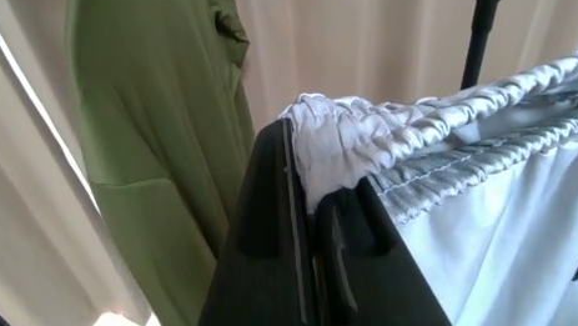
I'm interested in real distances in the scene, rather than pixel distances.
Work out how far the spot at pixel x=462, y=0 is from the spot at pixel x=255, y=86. approx 463mm
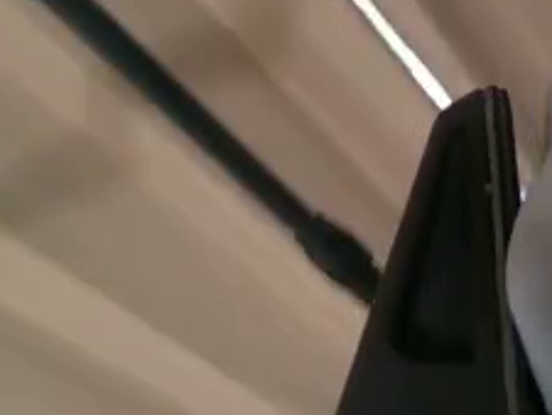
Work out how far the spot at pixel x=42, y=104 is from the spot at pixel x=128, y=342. approx 295mm
